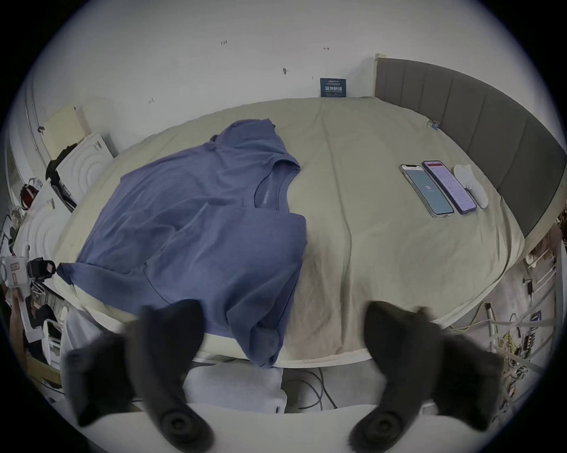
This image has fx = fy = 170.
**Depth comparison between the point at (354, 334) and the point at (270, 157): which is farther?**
The point at (270, 157)

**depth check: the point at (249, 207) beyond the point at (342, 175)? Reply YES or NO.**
NO

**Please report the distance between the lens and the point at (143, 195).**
32.9cm

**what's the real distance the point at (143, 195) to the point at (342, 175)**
47.0cm

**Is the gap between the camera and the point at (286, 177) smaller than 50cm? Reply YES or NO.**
YES

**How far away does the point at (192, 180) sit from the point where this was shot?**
32.1cm

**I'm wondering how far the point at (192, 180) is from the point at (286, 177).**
20.4cm

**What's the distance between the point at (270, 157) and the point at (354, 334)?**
32.2cm

